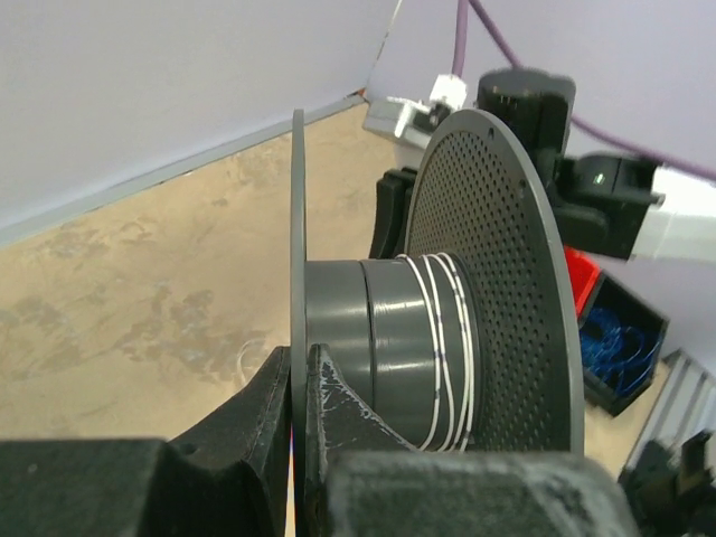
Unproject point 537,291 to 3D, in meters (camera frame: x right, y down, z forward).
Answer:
(0.049, 0.006, 0.136)

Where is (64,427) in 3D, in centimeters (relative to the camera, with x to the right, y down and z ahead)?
(-29.1, 15.8, 45.3)

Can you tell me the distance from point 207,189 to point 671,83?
641 millimetres

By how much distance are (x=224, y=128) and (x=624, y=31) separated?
57.9cm

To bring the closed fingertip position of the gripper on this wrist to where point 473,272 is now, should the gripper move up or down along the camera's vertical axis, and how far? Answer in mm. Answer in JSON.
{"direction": "up", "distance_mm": 25}

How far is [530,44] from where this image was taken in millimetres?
738

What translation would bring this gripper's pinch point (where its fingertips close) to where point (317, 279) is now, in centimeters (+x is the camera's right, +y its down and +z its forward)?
(0.2, -2.3, 2.8)

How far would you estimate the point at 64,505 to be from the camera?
0.095 feet

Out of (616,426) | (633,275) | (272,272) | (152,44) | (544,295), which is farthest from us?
(633,275)

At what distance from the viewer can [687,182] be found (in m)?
0.37

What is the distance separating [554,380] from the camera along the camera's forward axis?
0.12 meters

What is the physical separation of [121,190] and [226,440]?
653 millimetres

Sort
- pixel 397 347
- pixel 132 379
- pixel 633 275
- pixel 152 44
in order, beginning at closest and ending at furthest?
1. pixel 397 347
2. pixel 132 379
3. pixel 152 44
4. pixel 633 275

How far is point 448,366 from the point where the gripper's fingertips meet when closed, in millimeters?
52

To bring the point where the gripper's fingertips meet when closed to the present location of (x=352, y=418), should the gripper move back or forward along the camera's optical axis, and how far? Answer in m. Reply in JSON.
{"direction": "back", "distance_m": 0.061}

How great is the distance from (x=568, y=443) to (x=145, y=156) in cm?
68.1

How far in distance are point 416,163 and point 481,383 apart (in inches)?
9.20

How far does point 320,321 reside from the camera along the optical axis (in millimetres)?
163

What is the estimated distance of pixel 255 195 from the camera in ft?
2.33

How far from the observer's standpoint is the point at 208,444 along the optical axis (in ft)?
0.23

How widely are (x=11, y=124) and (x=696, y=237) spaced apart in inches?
25.17

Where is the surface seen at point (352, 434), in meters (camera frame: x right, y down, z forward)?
(-0.001, 0.027, 0.079)

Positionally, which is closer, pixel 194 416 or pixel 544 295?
pixel 544 295

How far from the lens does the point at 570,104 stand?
353 millimetres

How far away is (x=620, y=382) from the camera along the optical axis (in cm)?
68.7

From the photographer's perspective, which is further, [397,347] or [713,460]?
[713,460]

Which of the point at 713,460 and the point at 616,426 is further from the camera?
the point at 616,426
